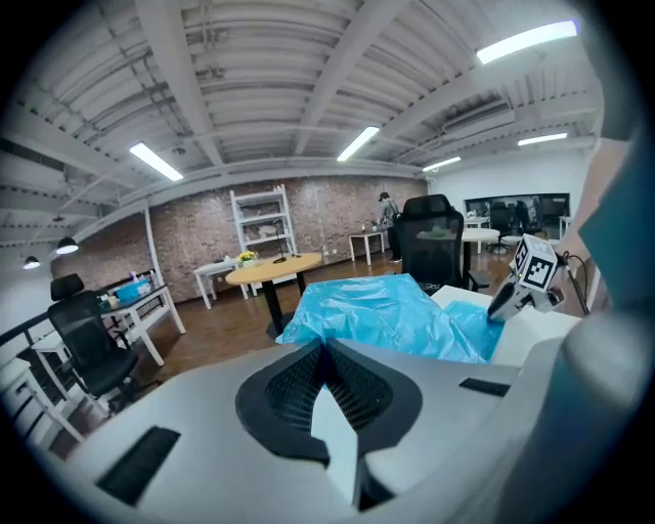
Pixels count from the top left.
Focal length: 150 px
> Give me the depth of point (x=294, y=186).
3.47 metres
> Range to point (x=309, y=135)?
2.30 metres
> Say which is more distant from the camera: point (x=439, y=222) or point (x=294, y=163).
point (x=294, y=163)
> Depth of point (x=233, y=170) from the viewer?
2.75 metres
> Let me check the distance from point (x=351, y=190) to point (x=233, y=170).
2.96 metres
